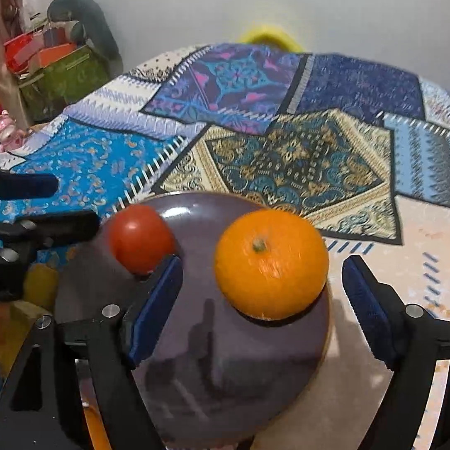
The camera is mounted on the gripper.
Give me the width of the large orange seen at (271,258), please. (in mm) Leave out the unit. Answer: 65
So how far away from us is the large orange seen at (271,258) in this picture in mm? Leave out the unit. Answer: 129
